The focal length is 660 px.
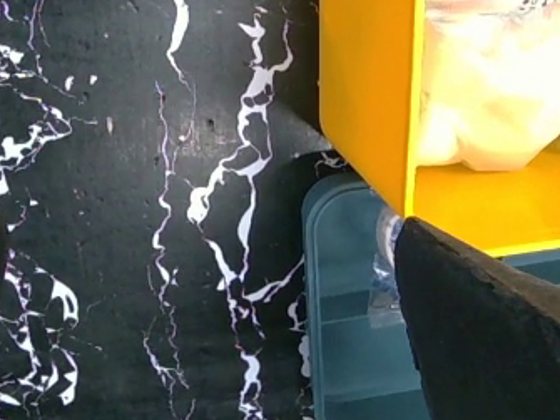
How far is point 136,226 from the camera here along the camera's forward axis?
0.343 m

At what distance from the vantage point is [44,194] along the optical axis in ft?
1.064

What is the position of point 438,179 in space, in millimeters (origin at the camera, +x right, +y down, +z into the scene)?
(70, -14, 300)

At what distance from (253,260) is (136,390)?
10.3 centimetres

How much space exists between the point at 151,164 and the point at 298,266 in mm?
102

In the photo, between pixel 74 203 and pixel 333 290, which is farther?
pixel 333 290

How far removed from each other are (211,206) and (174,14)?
0.102 m

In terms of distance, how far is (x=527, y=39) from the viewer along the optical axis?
0.241m

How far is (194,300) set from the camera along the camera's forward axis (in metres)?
0.367

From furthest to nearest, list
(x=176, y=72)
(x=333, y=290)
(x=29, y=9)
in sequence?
1. (x=333, y=290)
2. (x=176, y=72)
3. (x=29, y=9)

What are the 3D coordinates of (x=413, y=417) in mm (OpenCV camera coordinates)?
(77, 121, 411)

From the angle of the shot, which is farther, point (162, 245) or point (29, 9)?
point (162, 245)

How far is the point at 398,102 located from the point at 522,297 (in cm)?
13.9

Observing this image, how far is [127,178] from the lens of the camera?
0.331 m

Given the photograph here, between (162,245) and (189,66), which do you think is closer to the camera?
(189,66)

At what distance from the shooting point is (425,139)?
0.891 ft

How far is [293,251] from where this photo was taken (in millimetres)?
370

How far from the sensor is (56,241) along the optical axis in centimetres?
33.6

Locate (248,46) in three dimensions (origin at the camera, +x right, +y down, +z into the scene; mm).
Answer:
(-16, -81, 320)

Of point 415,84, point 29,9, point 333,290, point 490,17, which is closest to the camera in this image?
point 415,84

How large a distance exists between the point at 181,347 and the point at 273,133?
13.3 cm

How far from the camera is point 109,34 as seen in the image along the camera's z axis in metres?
0.301

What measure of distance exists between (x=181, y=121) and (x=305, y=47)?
72 mm
